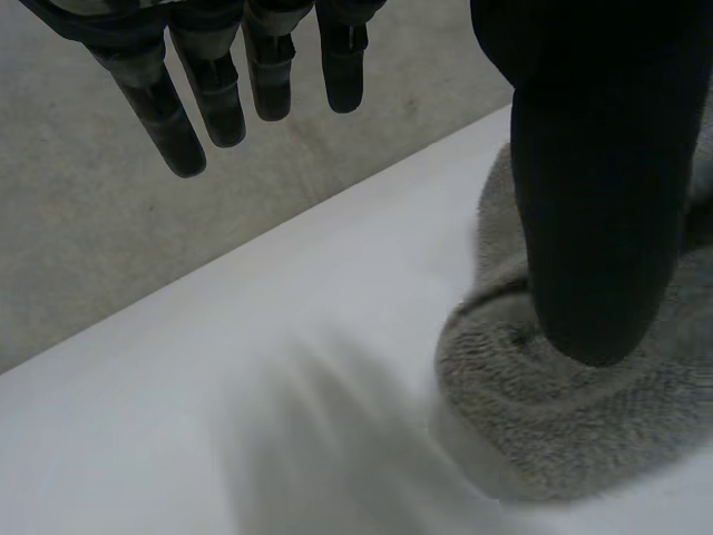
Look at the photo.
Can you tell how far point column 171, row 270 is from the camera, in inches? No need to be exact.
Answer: 24 in
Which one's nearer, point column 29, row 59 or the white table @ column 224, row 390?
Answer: The white table @ column 224, row 390
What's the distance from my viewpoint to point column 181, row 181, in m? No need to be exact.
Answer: 0.59 m
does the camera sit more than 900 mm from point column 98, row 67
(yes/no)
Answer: No
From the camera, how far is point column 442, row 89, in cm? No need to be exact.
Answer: 73 cm
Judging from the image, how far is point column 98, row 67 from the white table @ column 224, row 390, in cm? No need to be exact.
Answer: 43 cm
